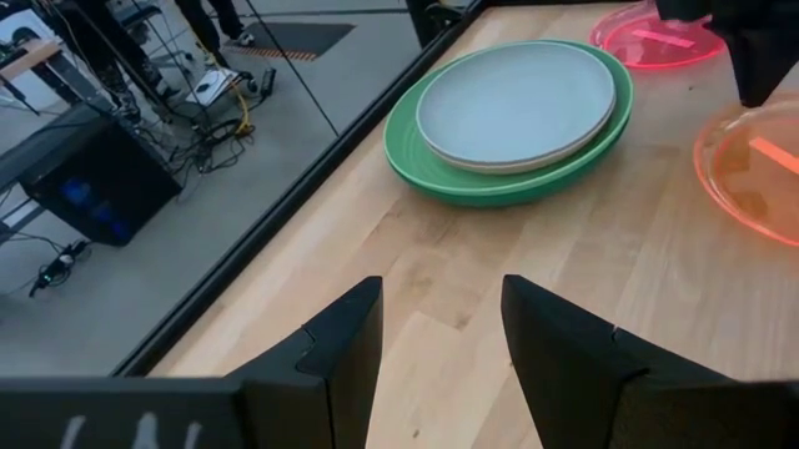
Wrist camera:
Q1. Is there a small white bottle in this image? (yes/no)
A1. No

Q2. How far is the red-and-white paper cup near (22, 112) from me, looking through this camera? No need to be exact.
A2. Not in frame

Q3. What side-to-side motion aligns the claw with the orange plate near (762, 168)? No need to be exact.
A3. 29 centimetres right

